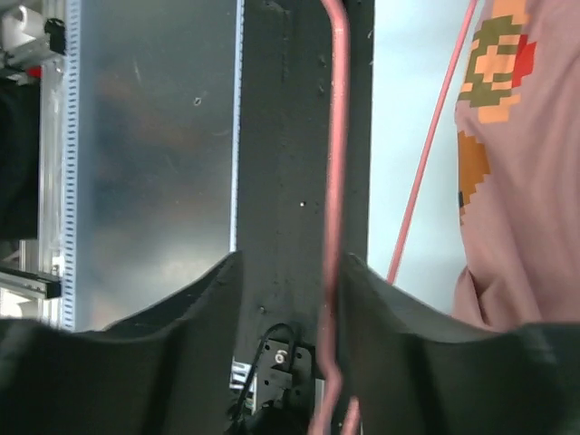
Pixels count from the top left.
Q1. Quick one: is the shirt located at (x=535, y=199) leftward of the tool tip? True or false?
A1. false

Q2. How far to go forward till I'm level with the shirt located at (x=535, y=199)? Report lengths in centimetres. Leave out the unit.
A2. 9.6

